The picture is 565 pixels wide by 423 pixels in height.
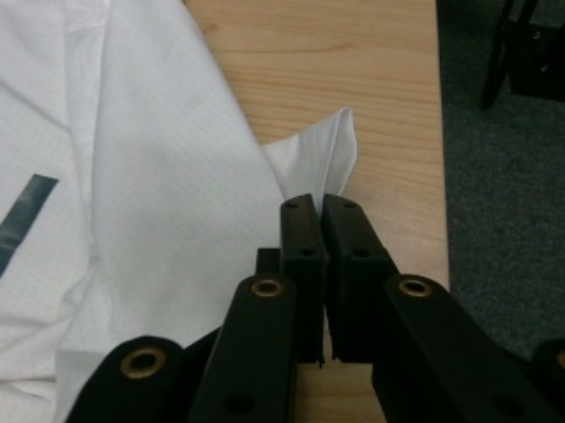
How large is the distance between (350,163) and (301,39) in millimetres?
86

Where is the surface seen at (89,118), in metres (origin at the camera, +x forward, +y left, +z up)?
(0.156, 0.079, 0.038)

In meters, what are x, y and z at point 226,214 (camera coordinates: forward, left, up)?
(0.128, 0.019, -0.001)

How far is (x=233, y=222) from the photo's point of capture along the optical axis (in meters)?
0.126

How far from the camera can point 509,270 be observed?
85.5cm

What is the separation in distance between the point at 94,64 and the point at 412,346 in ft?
0.571

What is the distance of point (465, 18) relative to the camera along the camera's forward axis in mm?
1235

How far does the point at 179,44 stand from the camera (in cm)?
17.4

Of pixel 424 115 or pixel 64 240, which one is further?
pixel 424 115

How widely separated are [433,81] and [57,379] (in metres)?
0.187

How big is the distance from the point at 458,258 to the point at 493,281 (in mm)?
86

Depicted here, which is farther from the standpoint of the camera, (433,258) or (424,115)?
(424,115)

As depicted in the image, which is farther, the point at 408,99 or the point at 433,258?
the point at 408,99

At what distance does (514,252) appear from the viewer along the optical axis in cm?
87.4

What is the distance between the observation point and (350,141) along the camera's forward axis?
5.23 inches

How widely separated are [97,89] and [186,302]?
10.8 centimetres

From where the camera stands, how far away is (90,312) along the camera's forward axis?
123 mm

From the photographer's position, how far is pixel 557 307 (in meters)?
0.822

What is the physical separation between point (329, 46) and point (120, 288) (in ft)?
0.462

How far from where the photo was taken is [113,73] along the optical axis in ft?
0.549

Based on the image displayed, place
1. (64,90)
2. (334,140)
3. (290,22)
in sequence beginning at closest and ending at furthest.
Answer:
(334,140)
(64,90)
(290,22)

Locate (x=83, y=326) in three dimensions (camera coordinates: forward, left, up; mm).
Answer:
(121, 63, -37)

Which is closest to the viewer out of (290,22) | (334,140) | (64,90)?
(334,140)
